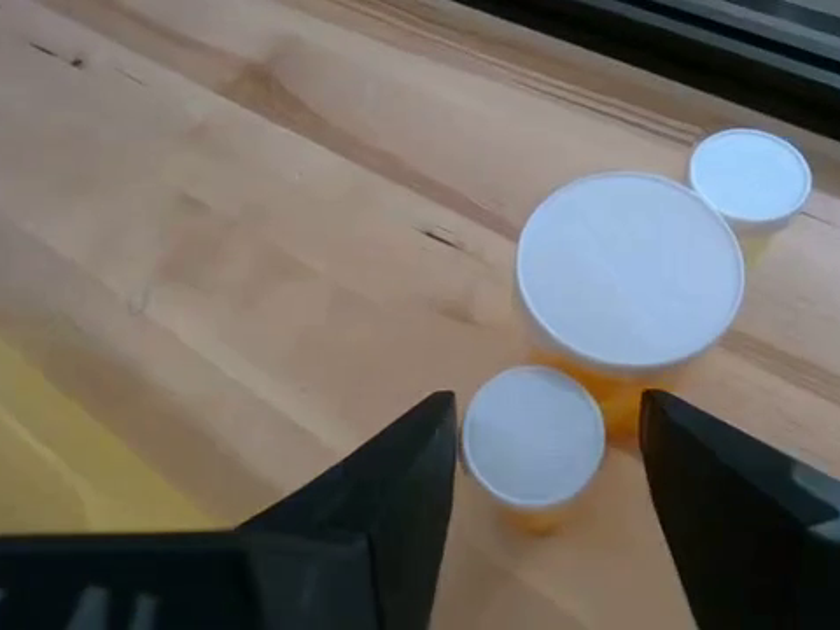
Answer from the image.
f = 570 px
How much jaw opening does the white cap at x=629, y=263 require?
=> 4.4 cm
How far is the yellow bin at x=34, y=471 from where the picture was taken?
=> 17.1 cm
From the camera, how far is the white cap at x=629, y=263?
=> 11.4 cm
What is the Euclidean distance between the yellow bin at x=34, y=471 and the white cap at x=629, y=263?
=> 18.6 cm
